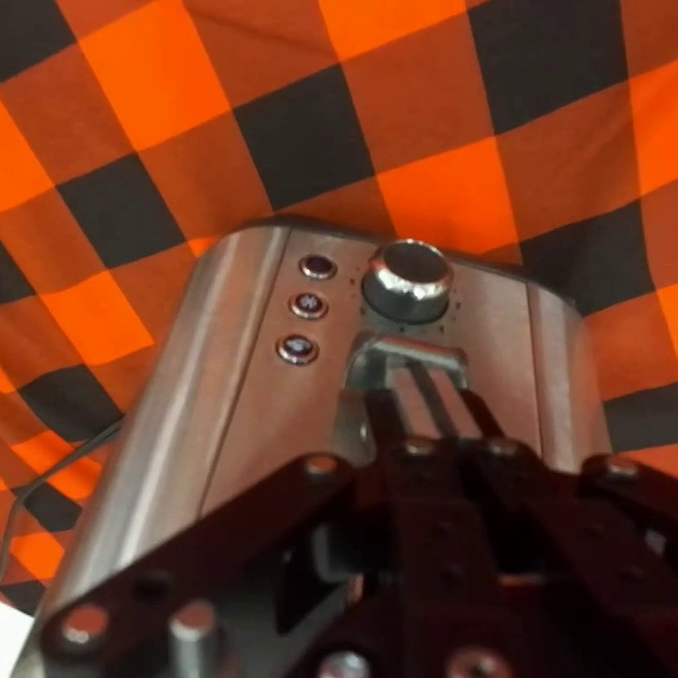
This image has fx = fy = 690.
To pick up the round knob, how wide is it across? about 2.6 cm
Depth reading at the metal lever? about 18.5 cm
How long would a straight line from the metal lever at [415, 351] to the round knob at [409, 280] be? about 3.1 cm
